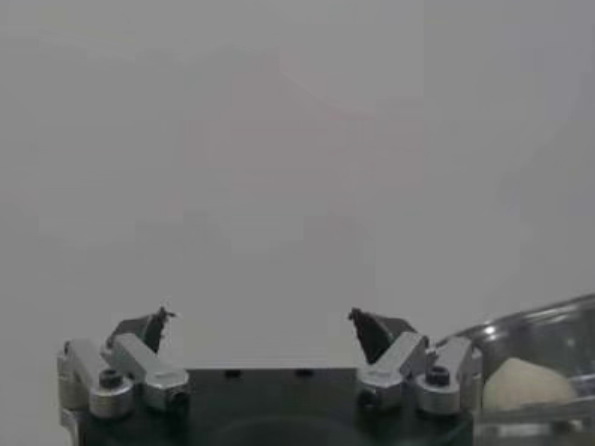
**Question:** Say the depth of the bun seen at [525, 382]. Report lengths in inches.
**Answer:** 18.3

**Question:** Distance of point [427, 174] from the lens? Report lengths in inches.
**Answer:** 23.5

**Question:** distance from camera to point [577, 5]? Report lengths in inches.
**Answer:** 24.2

**Question:** Which is closest to the camera between point [571, 419] and point [487, 72]?
**Answer:** point [571, 419]

**Question:** Tell me which of point [460, 72] and point [96, 5] sits nearer to the lens.
**Answer:** point [96, 5]

**Question:** 50 inches — is point [27, 320] closer than that to the camera?
**Answer:** Yes.

**Question:** Quick check: how far is point [571, 419] from point [427, 174]? Report lengths in inches.
**Answer:** 14.0

